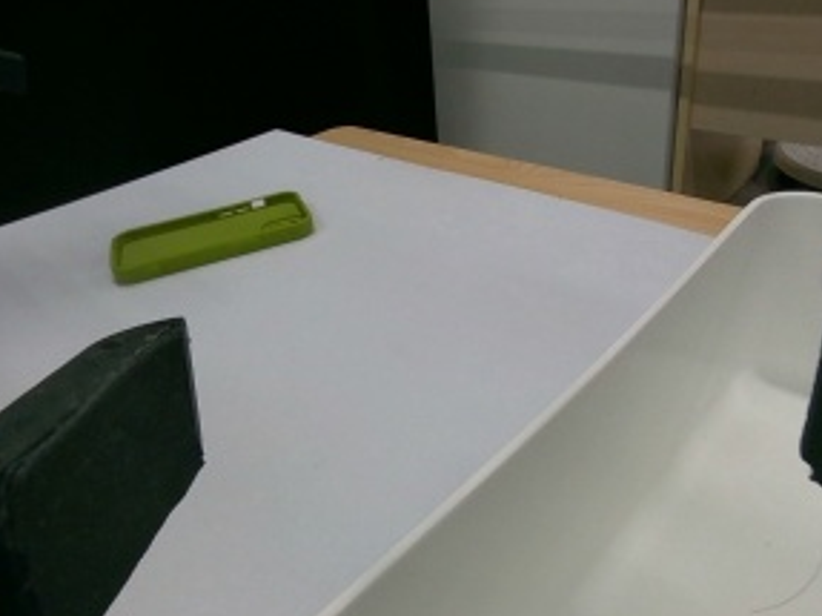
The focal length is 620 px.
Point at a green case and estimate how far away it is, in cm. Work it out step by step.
Position in the image: (219, 233)
Edge pixels: (112, 261), (307, 212)
Size in the image = √((307 - 112)² + (261 - 212)²) = 201 px
Real size ≈ 15.3 cm
Distance = focal length × real size / size in the image = 620 × 15.3 / 201 = 47.2 cm
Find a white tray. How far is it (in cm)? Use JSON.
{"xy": [642, 525], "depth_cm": 23.3}
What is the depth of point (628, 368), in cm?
18.7
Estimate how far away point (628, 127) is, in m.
1.530
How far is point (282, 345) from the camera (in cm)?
36.3
